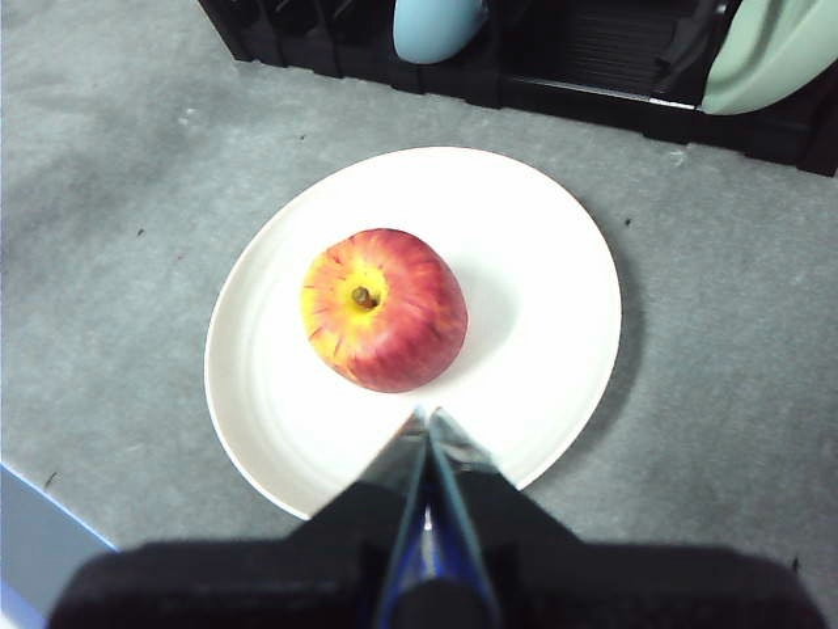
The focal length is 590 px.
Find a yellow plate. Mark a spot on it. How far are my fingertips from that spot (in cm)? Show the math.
Where the fingertips would meet: pixel (428, 426), depth ≈ 13.4 cm
Yellow plate: pixel (550, 315), depth ≈ 27.8 cm
Forward = object depth − fingertip depth = 27.8 − 13.4 = 14.4 cm
Right of the fingertips ≈ 5.7 cm
Down from the fingertips ≈ -2.5 cm
Total distance = √(forward² + right² + down²) = √(14.4² + 5.7² + (-2.5)²) = 15.7 cm
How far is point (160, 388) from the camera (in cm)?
32.3
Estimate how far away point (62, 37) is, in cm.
52.5
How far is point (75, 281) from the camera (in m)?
0.377
